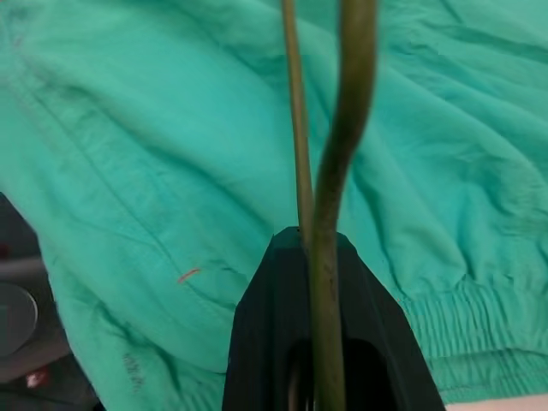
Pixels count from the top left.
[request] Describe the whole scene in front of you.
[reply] A wrinkled turquoise garment with a gathered elastic edge fills most of the view. Dark gripper jaws reach in from the bottom, with slender greenish-brown lengths running up the middle of the view. Some dark objects can be seen at the lower left, beyond the fabric.
[request] Checking: how far is the spot at pixel x=398, y=164 from my camera right now?
[reply] Roughly 0.134 m.
[request] Distance, the spot at pixel x=78, y=109 to the gathered waistband near x=467, y=329?
[reply] Roughly 0.174 m.
[request] If I'm looking through this camera, how far away is the gathered waistband near x=467, y=329?
[reply] Roughly 0.122 m.
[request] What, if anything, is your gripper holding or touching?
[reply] A thin, greenish-brown rod-like object
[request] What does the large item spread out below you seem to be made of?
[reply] It seems to be made of thin, soft woven fabric.
